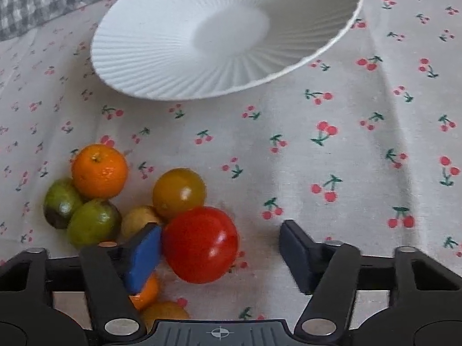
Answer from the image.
If the large orange at (99, 169) were shoved sideways into the red tomato at (199, 240), which side of the large orange at (99, 169) would take the hit, right or left, as the camera sees it?
right
Moving rightward in the image from the red tomato at (199, 240), is the gripper heading toward or away from the large orange at (99, 169)?
away from
